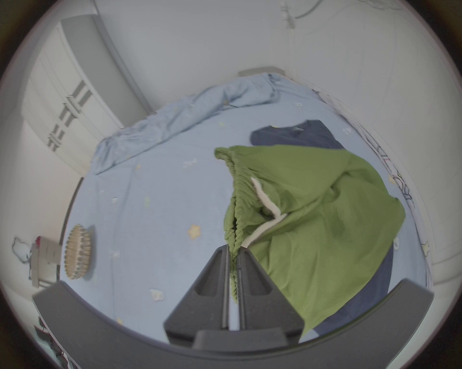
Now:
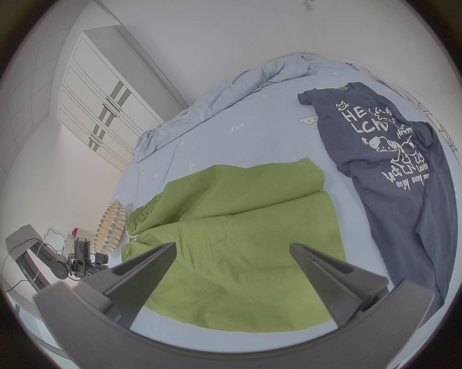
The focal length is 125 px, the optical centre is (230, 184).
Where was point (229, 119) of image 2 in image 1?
[184, 148]
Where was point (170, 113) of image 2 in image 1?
[132, 116]
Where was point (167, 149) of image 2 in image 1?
[124, 169]
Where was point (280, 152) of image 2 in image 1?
[222, 203]
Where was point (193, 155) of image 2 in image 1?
[148, 186]
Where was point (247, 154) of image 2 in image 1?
[194, 199]
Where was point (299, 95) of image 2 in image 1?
[252, 133]
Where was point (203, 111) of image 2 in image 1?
[161, 131]
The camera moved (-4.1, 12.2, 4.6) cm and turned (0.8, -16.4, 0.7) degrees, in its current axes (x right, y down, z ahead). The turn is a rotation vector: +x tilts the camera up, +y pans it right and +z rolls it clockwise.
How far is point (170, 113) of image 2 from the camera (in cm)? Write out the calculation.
In image 1: (132, 116)
Lens distortion: too large to triangulate
Depth ≈ 121.4 cm
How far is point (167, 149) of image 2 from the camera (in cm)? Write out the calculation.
In image 1: (124, 169)
Lens distortion: too large to triangulate
Depth ≈ 62.3 cm
